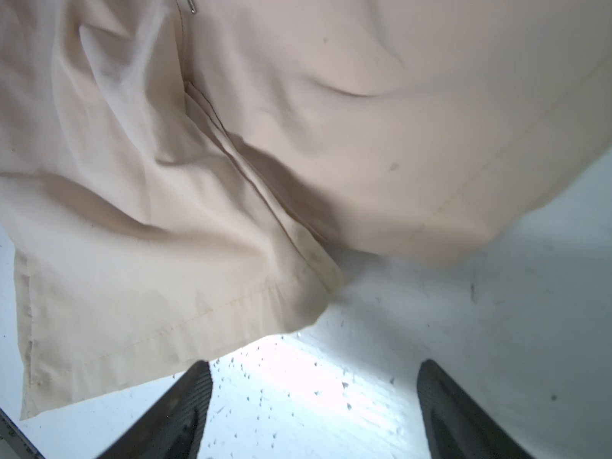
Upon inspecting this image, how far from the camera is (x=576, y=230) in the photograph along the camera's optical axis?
11.2 cm

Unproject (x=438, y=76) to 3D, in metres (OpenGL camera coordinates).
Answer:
(0.073, 0.078, -0.136)

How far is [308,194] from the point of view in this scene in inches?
6.04

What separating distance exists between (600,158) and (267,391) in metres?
0.203

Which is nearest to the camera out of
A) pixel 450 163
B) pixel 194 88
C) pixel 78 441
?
pixel 450 163

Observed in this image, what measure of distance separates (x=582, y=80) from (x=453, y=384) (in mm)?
144

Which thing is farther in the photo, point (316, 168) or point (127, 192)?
point (127, 192)

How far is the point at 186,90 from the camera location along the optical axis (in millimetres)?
186

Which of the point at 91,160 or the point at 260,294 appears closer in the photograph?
the point at 260,294

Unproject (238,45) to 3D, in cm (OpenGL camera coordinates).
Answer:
(-4.7, 12.1, -18.1)

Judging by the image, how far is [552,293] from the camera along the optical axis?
11.3cm

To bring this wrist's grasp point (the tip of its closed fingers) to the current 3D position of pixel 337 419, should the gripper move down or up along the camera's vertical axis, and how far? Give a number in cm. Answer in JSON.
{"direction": "down", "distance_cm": 4.8}

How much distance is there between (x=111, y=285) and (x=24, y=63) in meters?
0.273

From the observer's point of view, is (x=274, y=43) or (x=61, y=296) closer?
(x=274, y=43)

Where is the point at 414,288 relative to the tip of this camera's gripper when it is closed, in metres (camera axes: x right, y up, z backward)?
(0.054, 0.020, -0.039)

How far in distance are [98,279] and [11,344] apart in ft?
0.416

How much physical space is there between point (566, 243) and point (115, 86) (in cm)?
25.0

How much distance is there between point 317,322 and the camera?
151mm

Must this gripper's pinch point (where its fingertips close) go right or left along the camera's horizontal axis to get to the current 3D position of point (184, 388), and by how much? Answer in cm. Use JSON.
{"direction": "left", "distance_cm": 3.9}

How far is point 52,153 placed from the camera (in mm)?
248

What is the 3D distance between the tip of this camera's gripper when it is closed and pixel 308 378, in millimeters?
63

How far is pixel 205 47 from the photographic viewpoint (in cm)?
19.0

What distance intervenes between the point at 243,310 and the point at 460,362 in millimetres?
122

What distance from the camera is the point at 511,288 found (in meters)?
0.119

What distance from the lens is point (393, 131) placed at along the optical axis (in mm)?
141

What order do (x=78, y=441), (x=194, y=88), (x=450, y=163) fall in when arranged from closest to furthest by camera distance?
(x=450, y=163) < (x=194, y=88) < (x=78, y=441)

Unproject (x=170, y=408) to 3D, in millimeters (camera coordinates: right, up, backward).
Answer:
(-37, -45, -72)
